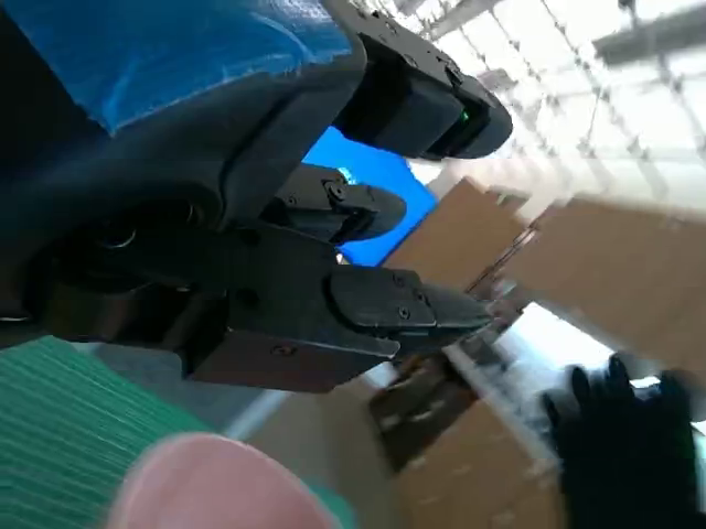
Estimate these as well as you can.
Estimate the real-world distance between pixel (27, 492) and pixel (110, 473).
2.4 inches.
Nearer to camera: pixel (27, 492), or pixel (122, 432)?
Pixel (27, 492).
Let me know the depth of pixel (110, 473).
12.4 inches.
